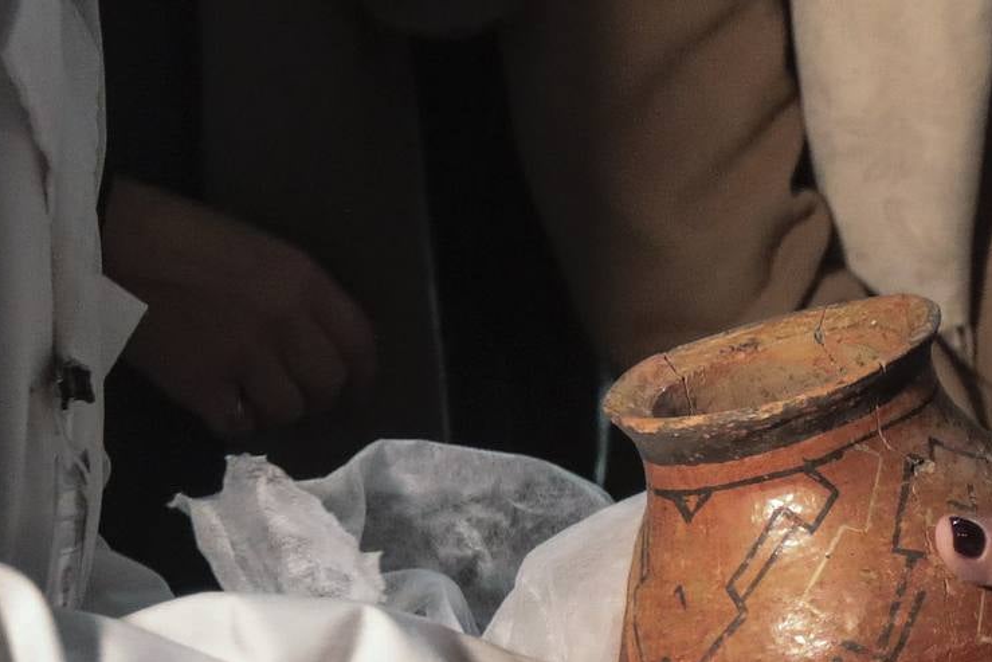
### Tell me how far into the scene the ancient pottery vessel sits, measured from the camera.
Approximately 683mm.

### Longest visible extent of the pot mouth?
Approximately 102mm.

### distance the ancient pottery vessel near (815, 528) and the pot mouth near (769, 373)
Approximately 90mm.

